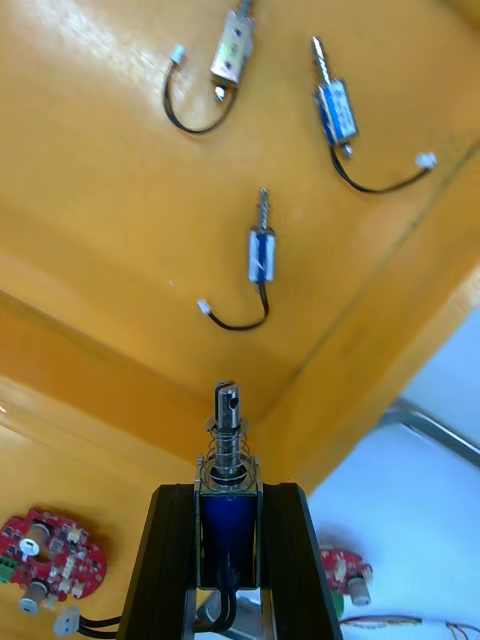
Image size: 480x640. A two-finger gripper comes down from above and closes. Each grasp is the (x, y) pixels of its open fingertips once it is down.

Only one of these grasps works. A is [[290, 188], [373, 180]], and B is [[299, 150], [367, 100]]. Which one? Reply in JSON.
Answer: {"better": "B", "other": "slips"}

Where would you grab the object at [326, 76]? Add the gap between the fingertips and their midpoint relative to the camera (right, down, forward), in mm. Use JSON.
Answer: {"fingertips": [[304, 138], [364, 110]], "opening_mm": 36, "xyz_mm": [58, -103, 217]}

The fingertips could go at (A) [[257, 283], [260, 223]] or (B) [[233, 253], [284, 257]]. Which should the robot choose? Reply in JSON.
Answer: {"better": "B", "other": "too_narrow"}

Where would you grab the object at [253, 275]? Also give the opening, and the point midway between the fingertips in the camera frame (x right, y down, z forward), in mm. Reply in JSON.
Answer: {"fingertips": [[229, 254], [289, 254]], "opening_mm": 37, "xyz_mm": [18, -34, 240]}

